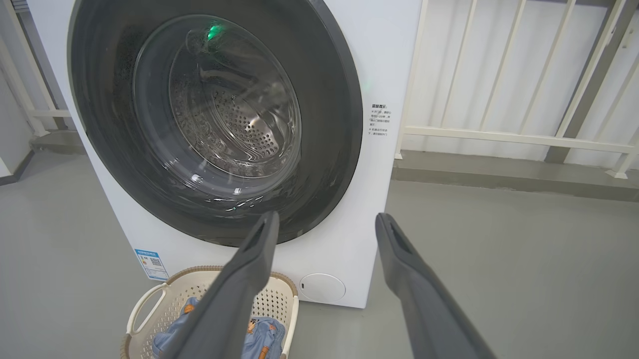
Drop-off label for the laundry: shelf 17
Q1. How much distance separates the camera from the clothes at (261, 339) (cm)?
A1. 45.9 centimeters.

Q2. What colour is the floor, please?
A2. Grey

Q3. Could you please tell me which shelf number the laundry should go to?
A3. The laundry should go to shelf 17.

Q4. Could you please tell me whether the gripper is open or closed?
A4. The gripper is open.

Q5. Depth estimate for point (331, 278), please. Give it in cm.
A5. 54.0 centimeters.

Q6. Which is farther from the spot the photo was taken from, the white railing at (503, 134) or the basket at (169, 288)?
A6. The white railing.

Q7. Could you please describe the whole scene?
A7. A white front-loading washing machine with a large dark round door stands on a grey floor, with a basket holding some blue fabric in front of it. Pale railings run behind the machine, and two dark gripper fingers reach in from the bottom of the view.

